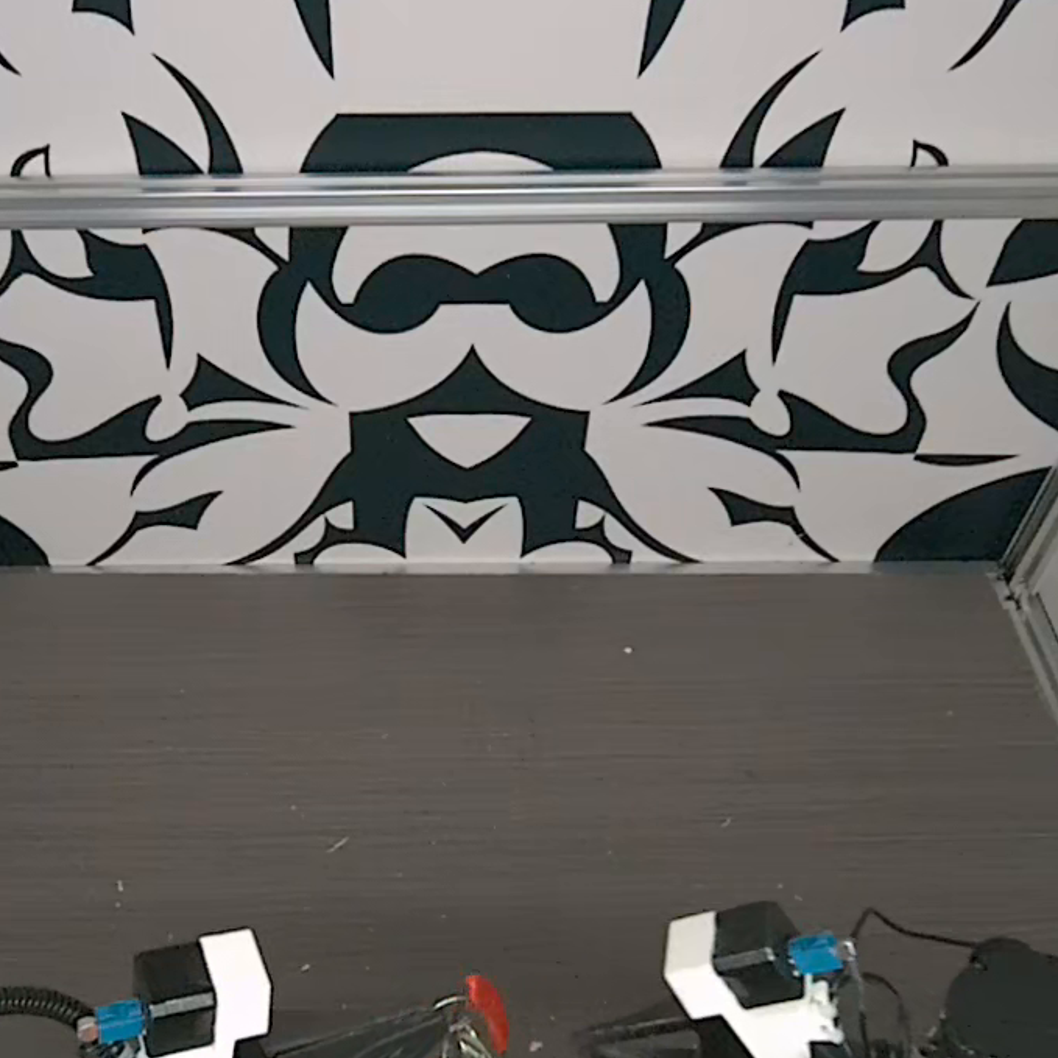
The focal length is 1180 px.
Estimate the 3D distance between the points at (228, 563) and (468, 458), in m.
0.29
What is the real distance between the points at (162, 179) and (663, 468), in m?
0.54
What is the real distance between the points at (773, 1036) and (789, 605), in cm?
81.2
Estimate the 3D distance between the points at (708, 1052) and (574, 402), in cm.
73.9
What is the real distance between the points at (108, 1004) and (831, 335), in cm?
91.3
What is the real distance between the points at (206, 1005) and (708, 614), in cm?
92.6
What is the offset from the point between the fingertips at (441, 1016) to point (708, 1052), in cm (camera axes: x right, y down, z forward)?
12.3, 2.3, 2.2
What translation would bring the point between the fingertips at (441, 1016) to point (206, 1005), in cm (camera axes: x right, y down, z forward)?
-8.7, -2.9, -9.1
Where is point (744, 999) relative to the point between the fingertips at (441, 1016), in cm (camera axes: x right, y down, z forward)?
11.7, -2.2, -5.7
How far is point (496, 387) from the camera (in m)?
1.12
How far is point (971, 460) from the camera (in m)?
1.18
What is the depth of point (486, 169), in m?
0.95
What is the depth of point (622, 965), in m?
0.47
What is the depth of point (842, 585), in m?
1.26
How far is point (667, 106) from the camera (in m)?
0.91
